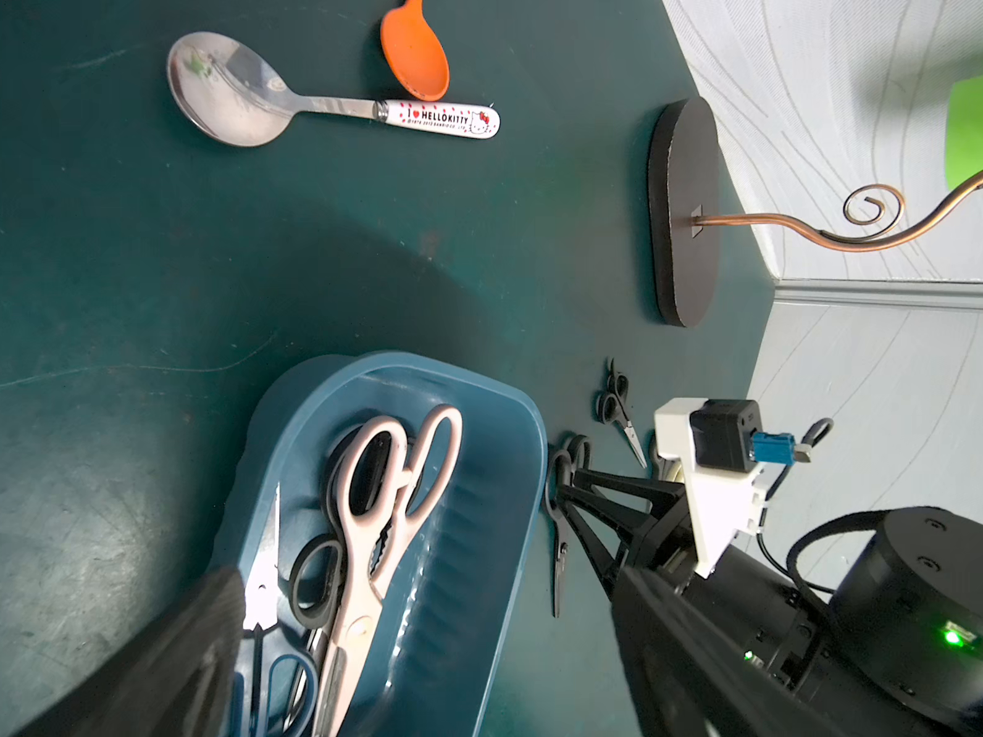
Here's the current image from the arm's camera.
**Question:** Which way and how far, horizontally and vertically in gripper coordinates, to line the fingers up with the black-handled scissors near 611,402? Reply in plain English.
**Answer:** Shift 17.5 cm to the right and 12.8 cm down.

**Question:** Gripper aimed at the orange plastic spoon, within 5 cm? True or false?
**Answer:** false

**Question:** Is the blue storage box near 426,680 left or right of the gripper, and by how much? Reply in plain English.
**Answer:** Maybe 0.3 cm to the left.

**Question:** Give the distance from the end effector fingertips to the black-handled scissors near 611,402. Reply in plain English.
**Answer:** My estimate: 35.3 cm.

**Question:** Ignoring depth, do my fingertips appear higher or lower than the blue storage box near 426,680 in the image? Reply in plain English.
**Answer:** In the image, the fingertips appear higher than the blue storage box near 426,680.

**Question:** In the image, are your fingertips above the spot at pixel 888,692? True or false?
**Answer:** True.

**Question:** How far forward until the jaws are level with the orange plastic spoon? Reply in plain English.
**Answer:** Estimated 19.0 cm.

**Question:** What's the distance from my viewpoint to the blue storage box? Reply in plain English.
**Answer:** Around 25.9 cm.

